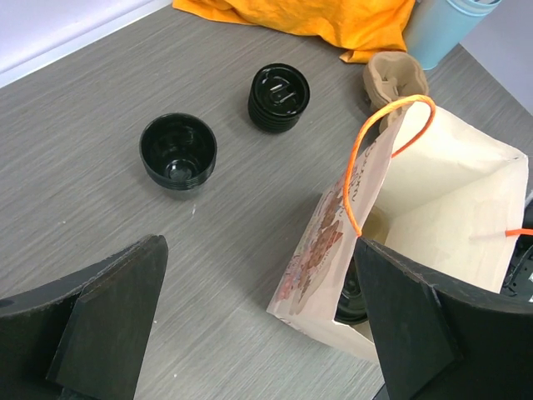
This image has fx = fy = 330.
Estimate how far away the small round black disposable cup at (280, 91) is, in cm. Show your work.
Actual span: about 10.6 cm
Edge pixels: (261, 129), (293, 66)
Span in pixels = sqrt((293 - 261)^2 + (129 - 66)^2) = 71 px
Distance from the camera = focal length * actual span / span in pixels = 330 * 10.6 / 71 = 49.3 cm
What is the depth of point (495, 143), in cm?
29.1
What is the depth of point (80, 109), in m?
0.499
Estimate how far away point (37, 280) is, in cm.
42.4
